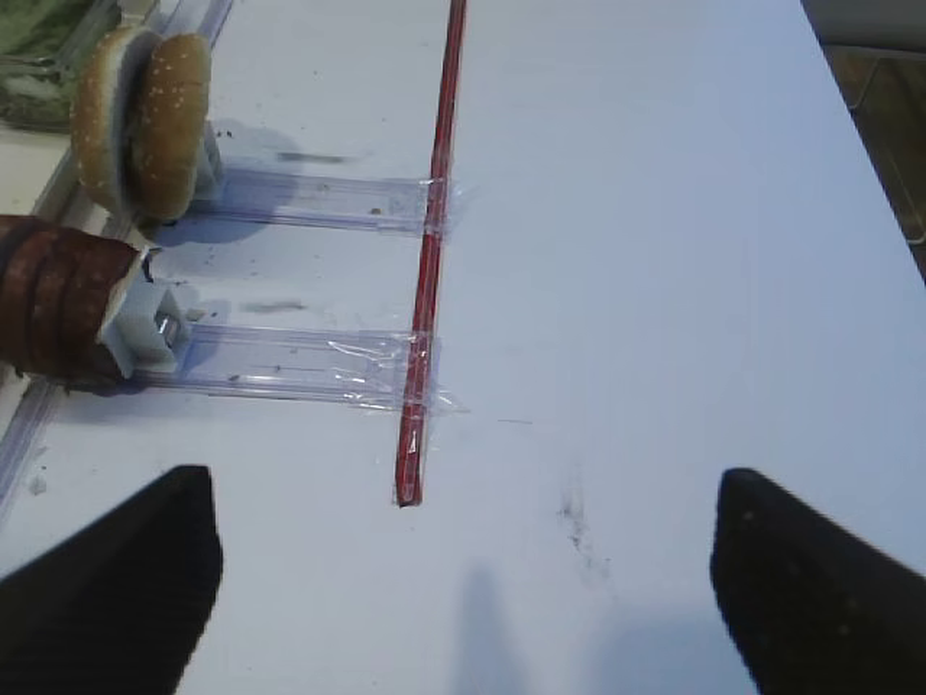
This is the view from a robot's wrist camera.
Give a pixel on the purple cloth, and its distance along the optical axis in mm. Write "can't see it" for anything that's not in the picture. can't see it
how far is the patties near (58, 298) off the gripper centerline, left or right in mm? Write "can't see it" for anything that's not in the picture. Left: 158 mm
